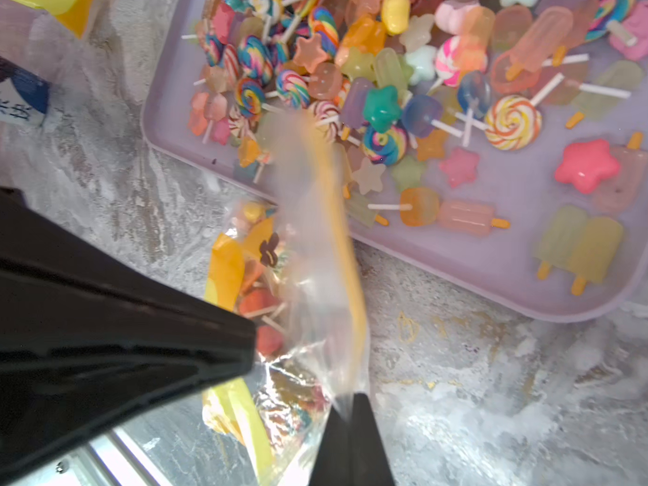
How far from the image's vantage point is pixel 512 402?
157 millimetres

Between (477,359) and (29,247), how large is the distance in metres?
0.18

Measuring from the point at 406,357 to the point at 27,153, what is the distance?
559 millimetres

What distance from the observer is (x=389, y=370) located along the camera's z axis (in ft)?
0.62

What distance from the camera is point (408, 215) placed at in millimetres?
181

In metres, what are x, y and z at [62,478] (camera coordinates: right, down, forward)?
(-0.259, 0.219, 0.344)

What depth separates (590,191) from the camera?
136mm

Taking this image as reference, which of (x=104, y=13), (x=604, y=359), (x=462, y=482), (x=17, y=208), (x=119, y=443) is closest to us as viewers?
(x=17, y=208)

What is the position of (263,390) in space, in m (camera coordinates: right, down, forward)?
(-0.033, 0.076, 0.182)

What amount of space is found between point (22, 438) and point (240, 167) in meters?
0.19

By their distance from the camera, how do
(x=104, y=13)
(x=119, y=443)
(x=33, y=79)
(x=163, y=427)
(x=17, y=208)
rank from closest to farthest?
(x=17, y=208)
(x=163, y=427)
(x=119, y=443)
(x=104, y=13)
(x=33, y=79)

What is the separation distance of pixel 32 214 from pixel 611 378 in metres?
0.22

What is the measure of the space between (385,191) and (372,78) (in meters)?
0.06

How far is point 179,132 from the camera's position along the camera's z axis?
29.7cm

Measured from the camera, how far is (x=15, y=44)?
514 millimetres

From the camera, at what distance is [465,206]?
0.556 feet

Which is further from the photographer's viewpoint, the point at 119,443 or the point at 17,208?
the point at 119,443

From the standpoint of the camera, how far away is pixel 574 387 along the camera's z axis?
14.5 cm

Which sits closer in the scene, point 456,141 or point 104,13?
point 456,141

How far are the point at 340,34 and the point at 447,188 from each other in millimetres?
109

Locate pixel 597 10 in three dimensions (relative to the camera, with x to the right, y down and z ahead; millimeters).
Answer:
(128, -101, 136)

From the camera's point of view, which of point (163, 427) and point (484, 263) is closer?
point (484, 263)

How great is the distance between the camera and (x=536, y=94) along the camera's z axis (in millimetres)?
149
